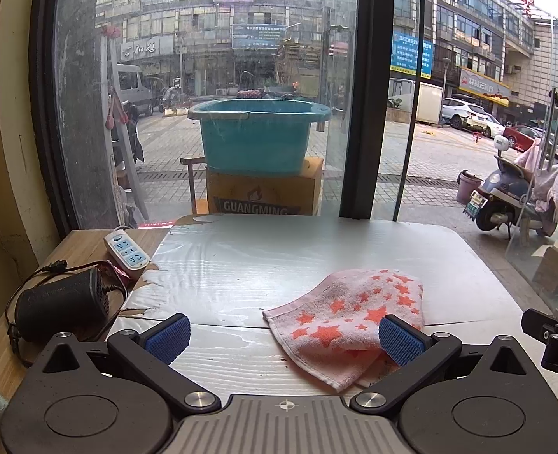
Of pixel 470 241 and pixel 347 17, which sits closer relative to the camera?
pixel 347 17

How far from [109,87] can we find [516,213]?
2.97 m

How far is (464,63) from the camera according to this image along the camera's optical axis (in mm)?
4326

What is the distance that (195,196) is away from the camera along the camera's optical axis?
738 millimetres

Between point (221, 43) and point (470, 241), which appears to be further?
point (470, 241)

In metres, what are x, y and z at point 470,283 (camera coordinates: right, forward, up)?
(0.352, 0.446, -0.099)

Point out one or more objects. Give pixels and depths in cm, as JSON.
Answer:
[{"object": "towel", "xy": [348, 321], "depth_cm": 33.3}, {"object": "table", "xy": [274, 259], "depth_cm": 50.3}, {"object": "adapter", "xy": [58, 307], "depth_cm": 33.6}, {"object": "strip", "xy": [128, 252], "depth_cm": 52.0}]

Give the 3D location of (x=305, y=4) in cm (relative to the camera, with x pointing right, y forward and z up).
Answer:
(5.2, 48.0, 47.1)

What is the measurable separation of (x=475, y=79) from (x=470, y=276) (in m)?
6.20

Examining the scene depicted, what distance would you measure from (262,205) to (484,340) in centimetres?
62.9

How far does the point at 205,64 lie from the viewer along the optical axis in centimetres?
54.4

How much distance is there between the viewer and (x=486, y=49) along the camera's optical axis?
3.98 m

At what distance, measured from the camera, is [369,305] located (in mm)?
353

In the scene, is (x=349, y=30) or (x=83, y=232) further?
(x=83, y=232)

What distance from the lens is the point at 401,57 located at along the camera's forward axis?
1.674 feet

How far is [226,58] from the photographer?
0.54 m

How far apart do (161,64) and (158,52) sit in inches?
1.20

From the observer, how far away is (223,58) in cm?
54.2
